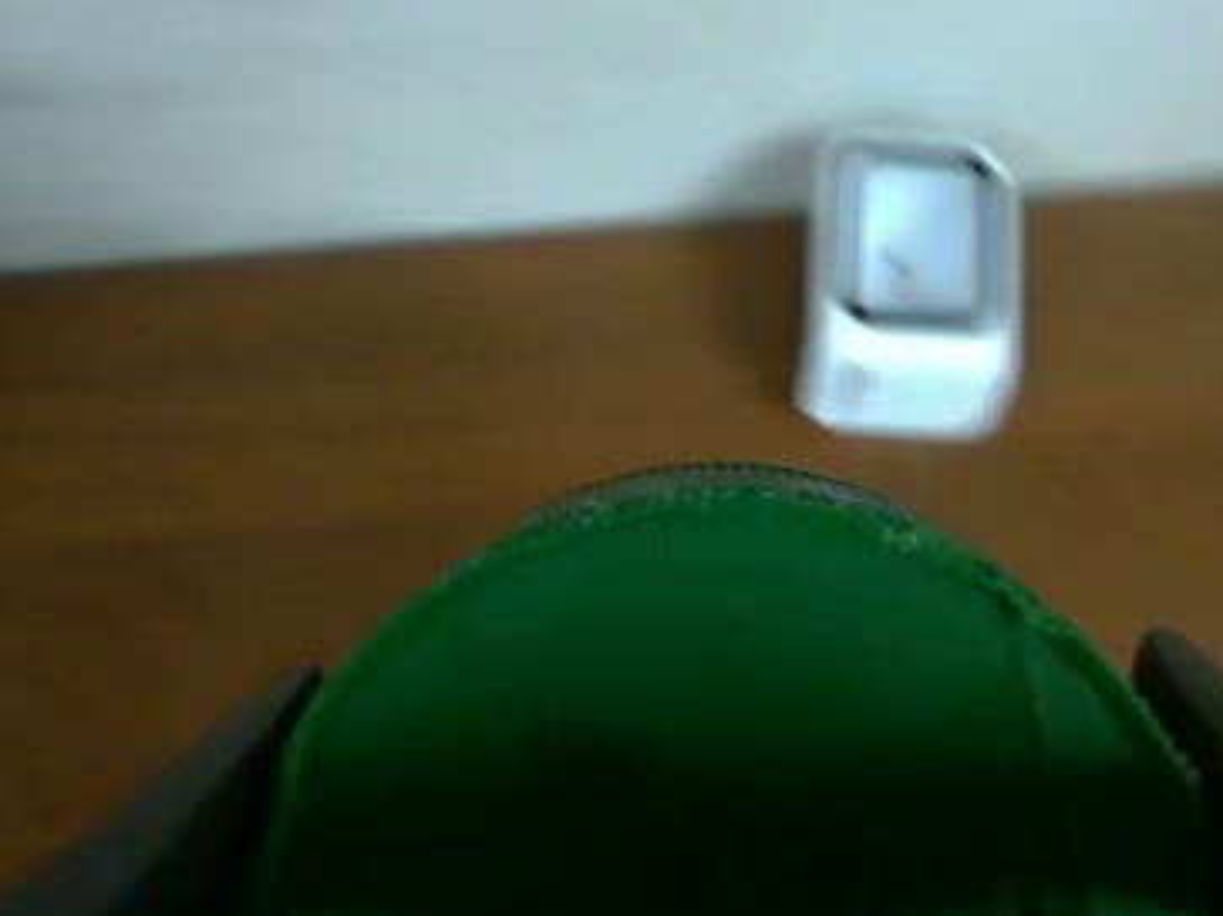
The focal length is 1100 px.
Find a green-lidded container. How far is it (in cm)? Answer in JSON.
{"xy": [726, 715], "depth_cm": 7.2}
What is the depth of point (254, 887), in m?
0.071
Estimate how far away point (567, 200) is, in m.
0.576
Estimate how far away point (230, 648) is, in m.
0.470
